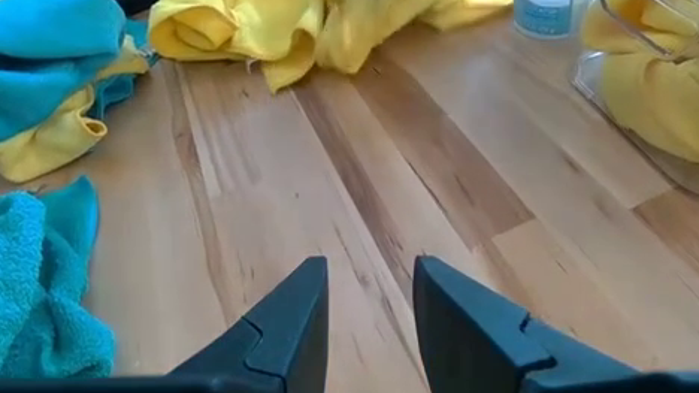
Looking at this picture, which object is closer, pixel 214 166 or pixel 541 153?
pixel 541 153

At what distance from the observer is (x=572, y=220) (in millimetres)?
272

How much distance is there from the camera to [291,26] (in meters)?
0.43

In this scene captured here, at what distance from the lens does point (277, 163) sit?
1.132 feet

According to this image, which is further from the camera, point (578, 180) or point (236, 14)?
point (236, 14)

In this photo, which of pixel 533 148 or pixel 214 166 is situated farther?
pixel 214 166

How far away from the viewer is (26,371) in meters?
0.24

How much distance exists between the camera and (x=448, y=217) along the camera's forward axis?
11.36 inches

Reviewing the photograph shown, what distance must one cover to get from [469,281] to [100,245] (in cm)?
30.3

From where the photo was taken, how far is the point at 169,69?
1.494 feet

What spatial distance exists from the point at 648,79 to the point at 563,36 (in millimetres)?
111

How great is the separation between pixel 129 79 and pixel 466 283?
0.42m

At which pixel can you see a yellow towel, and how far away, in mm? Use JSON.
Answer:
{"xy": [294, 11], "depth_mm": 444}

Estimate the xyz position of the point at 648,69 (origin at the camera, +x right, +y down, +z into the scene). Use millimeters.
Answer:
(169, -72, 277)

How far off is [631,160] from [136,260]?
0.31 metres

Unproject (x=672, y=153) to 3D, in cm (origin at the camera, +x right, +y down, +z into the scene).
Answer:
(18.1, -2.4, 27.5)

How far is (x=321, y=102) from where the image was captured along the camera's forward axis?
380 mm

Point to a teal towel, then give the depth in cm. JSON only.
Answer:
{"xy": [32, 47], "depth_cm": 34.8}

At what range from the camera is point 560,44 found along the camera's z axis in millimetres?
370
